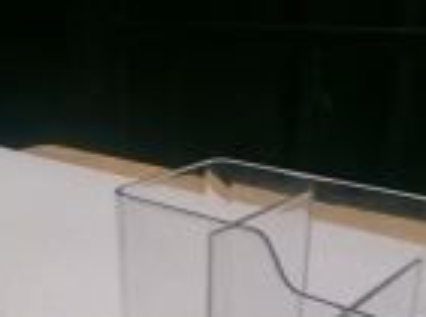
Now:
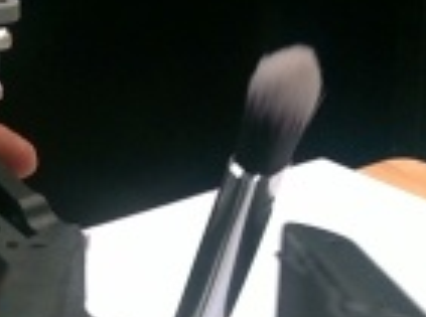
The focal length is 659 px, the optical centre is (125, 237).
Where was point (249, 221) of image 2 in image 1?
moved
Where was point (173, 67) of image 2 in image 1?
out of view
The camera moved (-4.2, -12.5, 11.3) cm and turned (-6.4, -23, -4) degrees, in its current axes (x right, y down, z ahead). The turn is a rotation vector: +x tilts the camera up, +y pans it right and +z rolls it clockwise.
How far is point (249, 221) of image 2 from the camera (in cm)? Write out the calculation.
In image 1: it moved, so can't triangulate
Depth by eye ≈ 8.3 cm
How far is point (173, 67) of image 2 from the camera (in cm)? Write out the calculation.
In image 1: out of view, so can't triangulate
Depth by eye ≈ 112.0 cm
